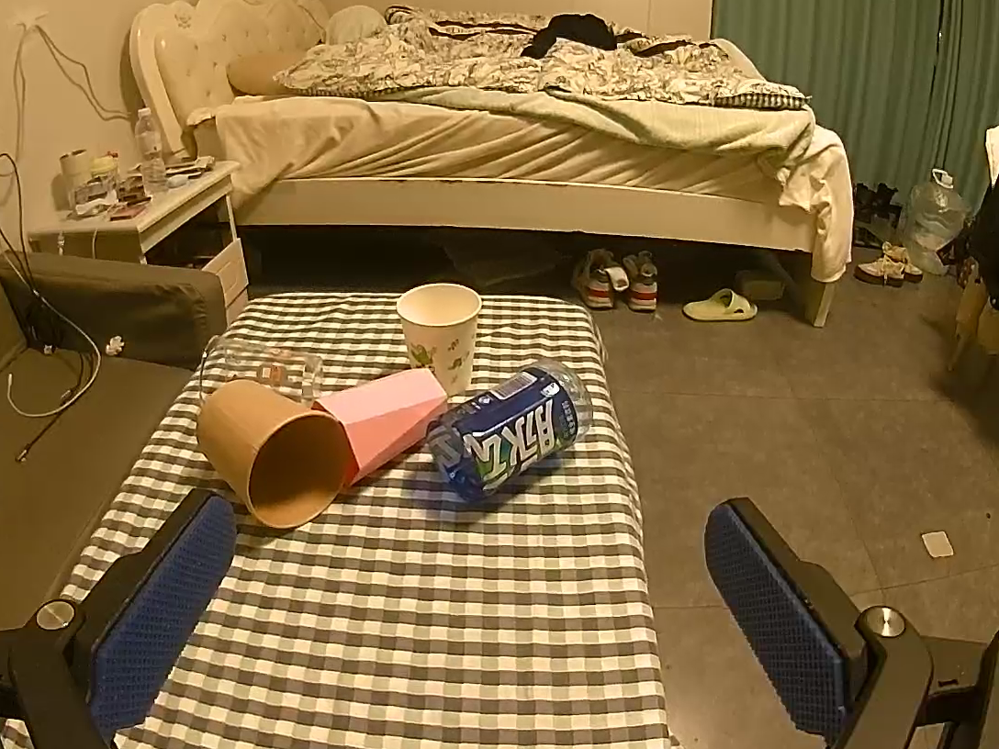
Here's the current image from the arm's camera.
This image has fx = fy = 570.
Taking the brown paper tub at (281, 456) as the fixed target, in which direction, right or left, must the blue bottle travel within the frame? left
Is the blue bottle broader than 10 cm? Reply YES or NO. NO
